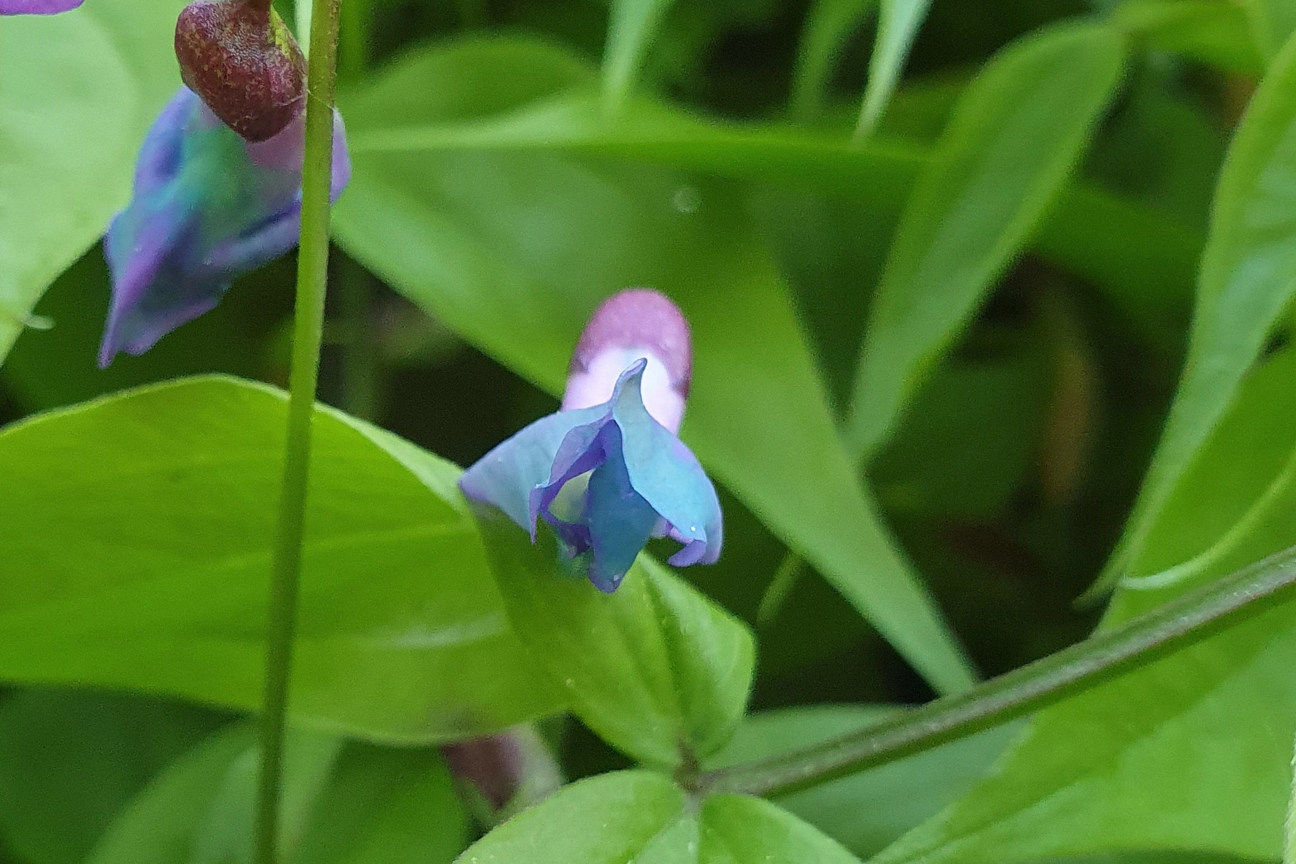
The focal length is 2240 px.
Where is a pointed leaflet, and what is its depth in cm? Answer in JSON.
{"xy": [601, 245], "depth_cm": 15.0}
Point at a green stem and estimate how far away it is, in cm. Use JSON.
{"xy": [324, 174], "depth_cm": 9.8}
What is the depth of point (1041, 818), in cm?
10.4
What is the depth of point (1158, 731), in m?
0.107
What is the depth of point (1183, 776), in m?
0.106
